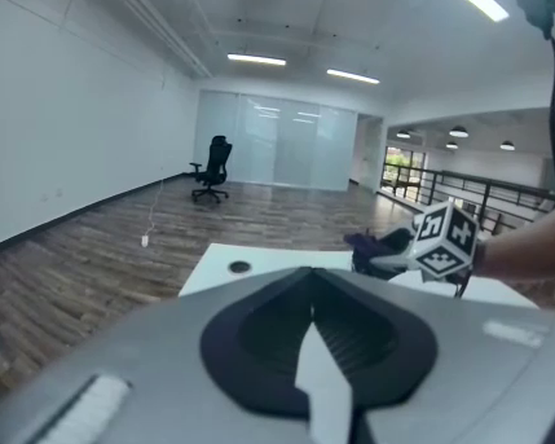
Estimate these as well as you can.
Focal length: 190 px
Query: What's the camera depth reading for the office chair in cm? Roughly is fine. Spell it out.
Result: Two hundred ninety-six centimetres
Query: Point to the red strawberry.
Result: No red strawberry in this image
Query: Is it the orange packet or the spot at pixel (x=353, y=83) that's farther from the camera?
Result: Not in frame
